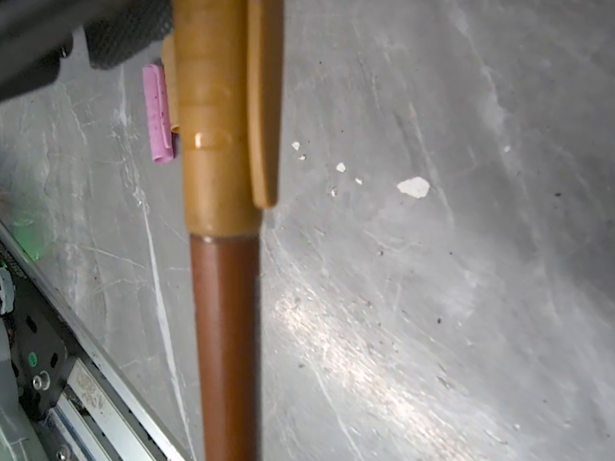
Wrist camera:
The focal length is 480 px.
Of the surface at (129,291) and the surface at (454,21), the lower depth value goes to the surface at (454,21).
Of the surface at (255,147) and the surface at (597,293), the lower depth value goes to the surface at (255,147).
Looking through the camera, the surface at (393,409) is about 22.7 cm away.
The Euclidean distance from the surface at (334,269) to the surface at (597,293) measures 10.2 cm.
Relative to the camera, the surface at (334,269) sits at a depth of 24.0 cm.
